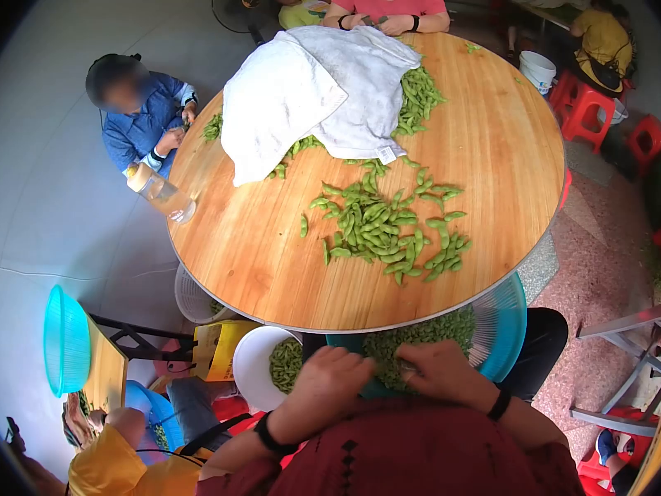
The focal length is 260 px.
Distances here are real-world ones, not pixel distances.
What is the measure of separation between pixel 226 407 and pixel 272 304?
93.0 centimetres

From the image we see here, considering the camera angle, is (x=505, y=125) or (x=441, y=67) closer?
(x=505, y=125)

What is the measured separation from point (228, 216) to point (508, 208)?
549mm

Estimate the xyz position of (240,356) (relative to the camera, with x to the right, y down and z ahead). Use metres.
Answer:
(-0.311, 0.373, 0.785)

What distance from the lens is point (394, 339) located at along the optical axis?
567mm

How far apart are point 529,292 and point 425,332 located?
2.503 feet

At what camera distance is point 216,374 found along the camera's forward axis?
2.612 ft

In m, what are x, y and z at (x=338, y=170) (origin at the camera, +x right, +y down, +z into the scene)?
(0.014, -0.152, 0.482)

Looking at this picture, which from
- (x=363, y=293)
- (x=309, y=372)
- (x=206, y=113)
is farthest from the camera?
(x=206, y=113)

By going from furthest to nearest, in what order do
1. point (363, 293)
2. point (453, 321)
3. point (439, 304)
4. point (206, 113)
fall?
point (206, 113)
point (453, 321)
point (363, 293)
point (439, 304)

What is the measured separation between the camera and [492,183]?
15.12 inches

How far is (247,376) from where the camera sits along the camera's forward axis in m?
0.77

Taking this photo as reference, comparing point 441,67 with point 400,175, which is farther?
point 441,67

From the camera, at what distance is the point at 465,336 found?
51.4 cm

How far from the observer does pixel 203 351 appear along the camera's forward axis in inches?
34.48

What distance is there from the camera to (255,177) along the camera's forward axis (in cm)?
51.2

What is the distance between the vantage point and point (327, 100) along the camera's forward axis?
42.7 centimetres

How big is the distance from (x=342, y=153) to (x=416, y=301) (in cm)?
30.5

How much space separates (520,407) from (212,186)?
75.7 centimetres

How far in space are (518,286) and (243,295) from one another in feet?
1.69

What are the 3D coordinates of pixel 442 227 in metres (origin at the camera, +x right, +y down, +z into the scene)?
(0.178, -0.031, 0.375)

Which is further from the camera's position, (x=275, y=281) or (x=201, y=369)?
(x=201, y=369)

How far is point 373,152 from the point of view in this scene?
456 mm
